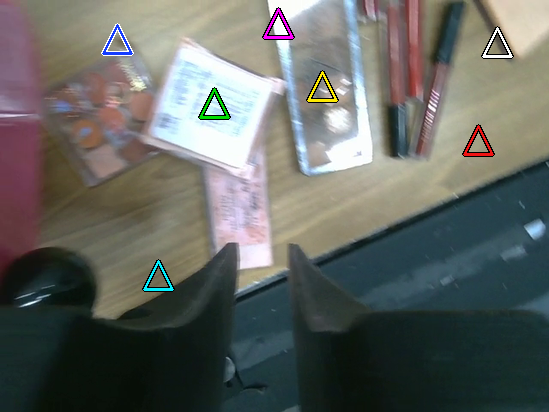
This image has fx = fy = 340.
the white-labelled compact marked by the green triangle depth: 20.8 centimeters
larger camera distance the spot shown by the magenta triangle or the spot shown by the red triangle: The spot shown by the red triangle
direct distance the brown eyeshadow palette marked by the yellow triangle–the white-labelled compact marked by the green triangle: 7.3 centimeters
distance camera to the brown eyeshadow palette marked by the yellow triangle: 22.5 centimeters
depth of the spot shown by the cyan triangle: 26.2 centimeters
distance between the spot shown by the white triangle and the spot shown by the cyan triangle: 30.2 centimeters
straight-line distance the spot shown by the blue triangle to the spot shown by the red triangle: 26.6 centimeters
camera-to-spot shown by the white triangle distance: 23.6 centimeters
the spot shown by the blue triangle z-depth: 21.0 centimeters
